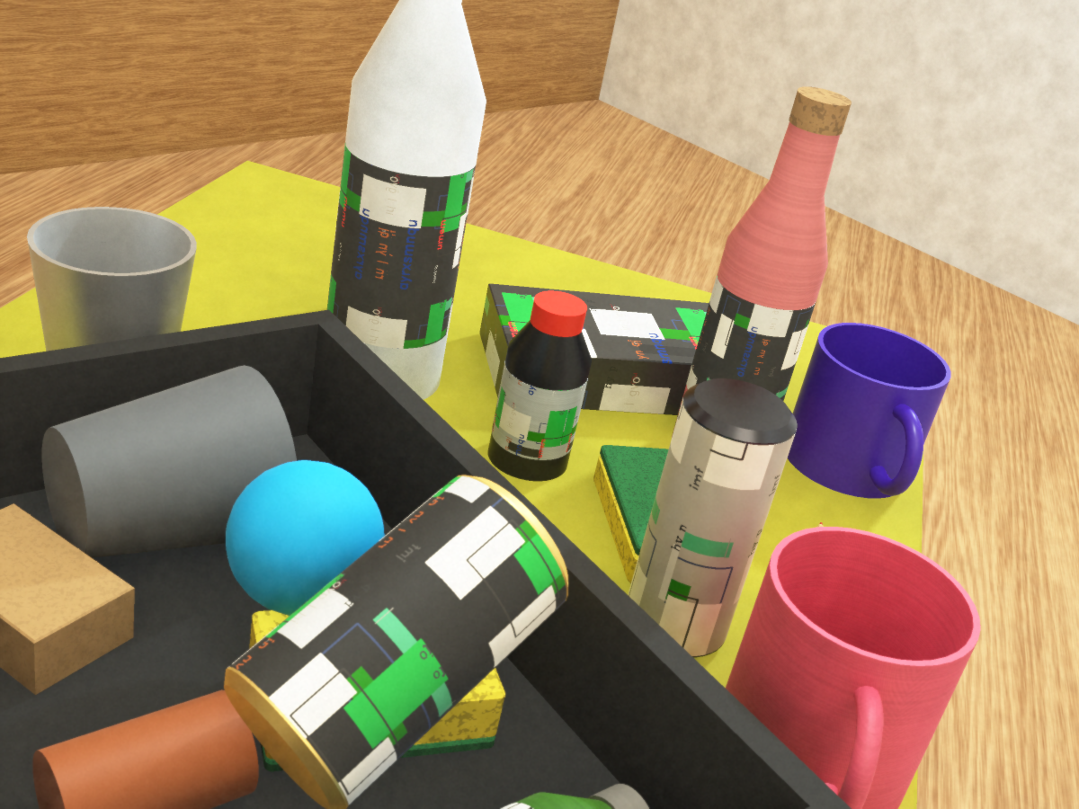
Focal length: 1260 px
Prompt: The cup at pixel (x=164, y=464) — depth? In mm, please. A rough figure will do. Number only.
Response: 559

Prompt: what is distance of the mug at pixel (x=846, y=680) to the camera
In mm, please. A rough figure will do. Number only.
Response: 498

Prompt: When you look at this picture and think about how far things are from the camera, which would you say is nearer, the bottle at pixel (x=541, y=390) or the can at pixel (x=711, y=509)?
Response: can

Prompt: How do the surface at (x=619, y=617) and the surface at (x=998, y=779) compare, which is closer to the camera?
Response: surface at (x=619, y=617)

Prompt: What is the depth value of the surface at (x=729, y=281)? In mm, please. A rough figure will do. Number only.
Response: 725

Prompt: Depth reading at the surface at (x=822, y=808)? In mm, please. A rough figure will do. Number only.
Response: 448

